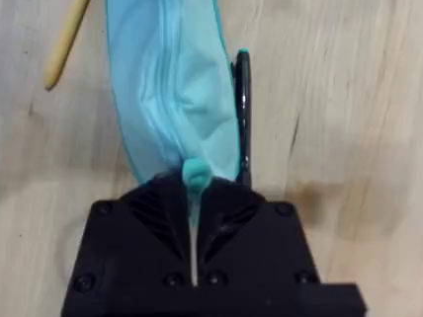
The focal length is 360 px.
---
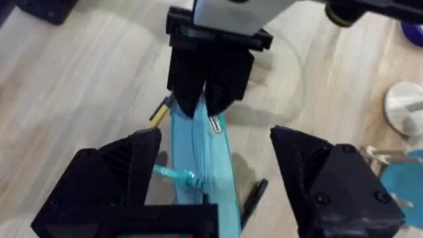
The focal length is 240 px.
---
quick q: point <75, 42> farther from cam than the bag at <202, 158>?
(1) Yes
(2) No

(1)

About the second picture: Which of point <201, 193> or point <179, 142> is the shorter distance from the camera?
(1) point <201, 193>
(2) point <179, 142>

(1)

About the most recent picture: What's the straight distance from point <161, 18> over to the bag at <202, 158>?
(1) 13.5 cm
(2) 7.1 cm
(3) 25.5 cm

(3)

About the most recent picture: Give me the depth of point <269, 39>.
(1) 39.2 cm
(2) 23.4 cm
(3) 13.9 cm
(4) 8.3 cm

(2)

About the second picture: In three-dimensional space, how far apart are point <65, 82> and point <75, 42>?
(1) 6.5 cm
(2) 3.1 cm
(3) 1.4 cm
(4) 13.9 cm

(1)

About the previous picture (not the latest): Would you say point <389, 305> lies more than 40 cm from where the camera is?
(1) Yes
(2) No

(2)

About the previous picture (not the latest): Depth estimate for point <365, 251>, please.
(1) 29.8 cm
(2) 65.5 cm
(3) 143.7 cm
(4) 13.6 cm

(1)

